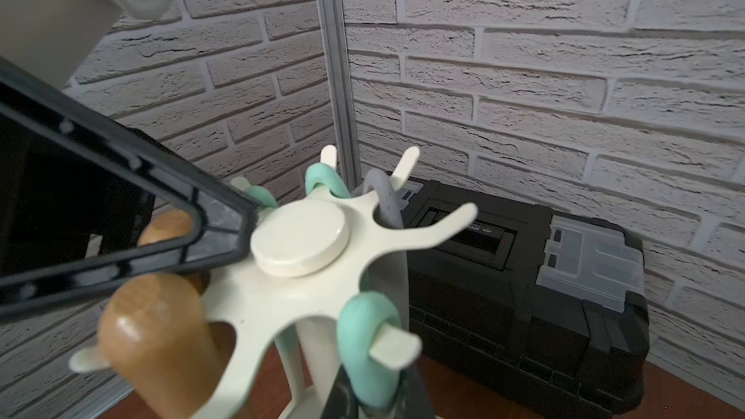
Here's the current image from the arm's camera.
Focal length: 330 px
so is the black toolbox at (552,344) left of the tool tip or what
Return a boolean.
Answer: False
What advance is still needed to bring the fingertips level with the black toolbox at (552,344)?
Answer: 0.176 m.
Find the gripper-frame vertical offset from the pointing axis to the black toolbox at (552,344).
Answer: Down by 0.191 m.
